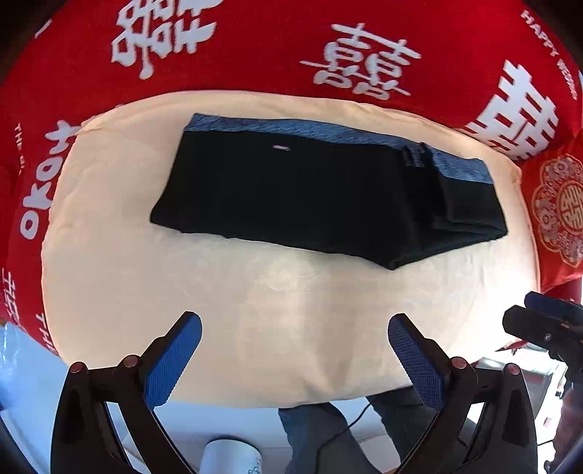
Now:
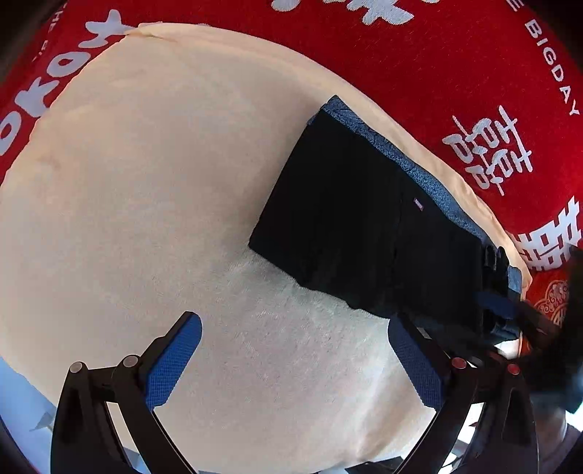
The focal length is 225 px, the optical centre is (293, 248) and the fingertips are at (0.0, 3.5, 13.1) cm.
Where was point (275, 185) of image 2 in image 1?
[164, 188]
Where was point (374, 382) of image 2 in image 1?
[293, 293]
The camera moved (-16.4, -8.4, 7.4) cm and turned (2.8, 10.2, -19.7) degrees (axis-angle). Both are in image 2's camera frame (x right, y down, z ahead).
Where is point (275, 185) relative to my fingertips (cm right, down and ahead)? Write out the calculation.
Same point in image 1: (164, 188)
Lens distortion: too large to triangulate
Depth by eye ≈ 16.1 cm
Right of the camera ≈ -1.3 cm
Down from the camera ≈ -4.7 cm
Offset = (right, down, depth) − fingertips = (-1.3, -4.7, 16.1) − (0.0, 3.5, 13.1) = (-1.3, -8.2, 3.0) cm
Between the fingers? no
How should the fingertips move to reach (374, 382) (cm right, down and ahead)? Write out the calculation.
Same point in image 1: (293, 293)
Lens distortion: too large to triangulate
Depth by eye ≈ 19.3 cm
Right of the camera ≈ 8.5 cm
Down from the camera ≈ 13.9 cm
Offset = (right, down, depth) − fingertips = (8.5, 13.9, 19.3) − (0.0, 3.5, 13.1) = (8.5, 10.4, 6.2) cm
Between the fingers? no
